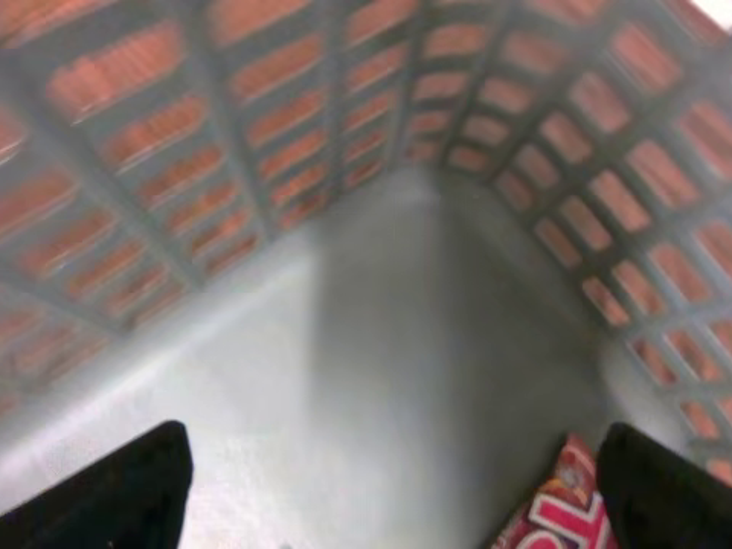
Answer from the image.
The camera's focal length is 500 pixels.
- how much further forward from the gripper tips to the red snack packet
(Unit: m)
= 0.079
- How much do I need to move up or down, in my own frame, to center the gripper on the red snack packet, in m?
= 0.124 down
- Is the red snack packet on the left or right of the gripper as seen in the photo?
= right
